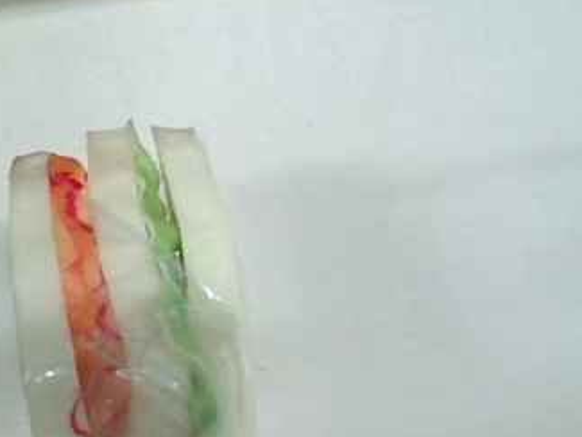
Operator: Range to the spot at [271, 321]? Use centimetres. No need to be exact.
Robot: 26 cm
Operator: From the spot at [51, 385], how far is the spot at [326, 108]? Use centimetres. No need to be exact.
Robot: 17 cm
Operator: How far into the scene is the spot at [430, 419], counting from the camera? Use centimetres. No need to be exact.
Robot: 27 cm
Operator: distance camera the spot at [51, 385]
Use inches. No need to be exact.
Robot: 5 in
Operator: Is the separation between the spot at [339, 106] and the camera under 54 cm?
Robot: yes
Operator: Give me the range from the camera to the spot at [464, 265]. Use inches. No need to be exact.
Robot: 11 in
